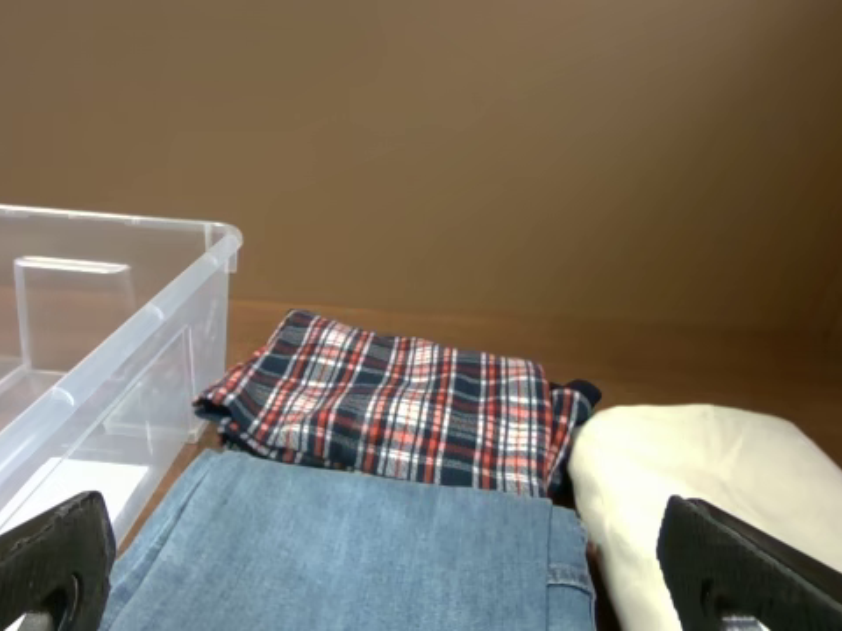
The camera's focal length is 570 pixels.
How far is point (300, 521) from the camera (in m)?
0.29
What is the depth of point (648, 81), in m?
0.53
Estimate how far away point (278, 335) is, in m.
0.48
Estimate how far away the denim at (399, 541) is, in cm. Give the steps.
Physical size ≈ 22.1 cm
Opposite edges: (135, 541), (585, 541)
Size in the image = 585 - 135 = 450 px
Distance from the camera = focal length × physical size / size in the image = 570 × 22.1 / 450 = 28.0 cm
